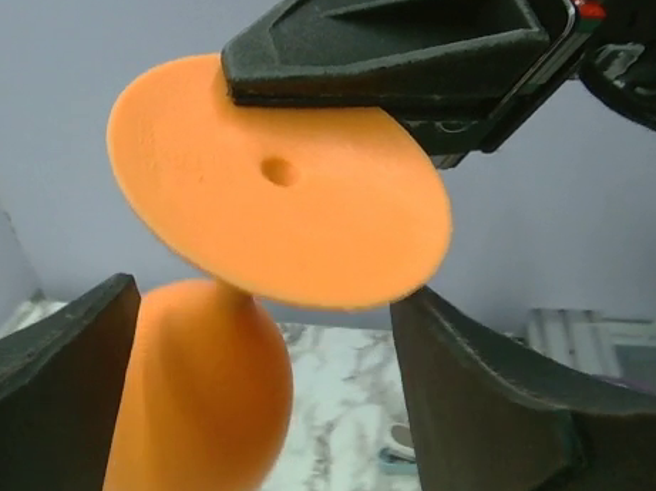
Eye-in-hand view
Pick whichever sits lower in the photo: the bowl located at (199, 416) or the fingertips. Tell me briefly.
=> In the photo, the bowl located at (199, 416) appears lower than the fingertips.
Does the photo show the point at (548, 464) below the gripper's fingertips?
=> Yes.
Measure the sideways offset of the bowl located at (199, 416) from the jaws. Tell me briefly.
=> Probably 0.7in to the left.
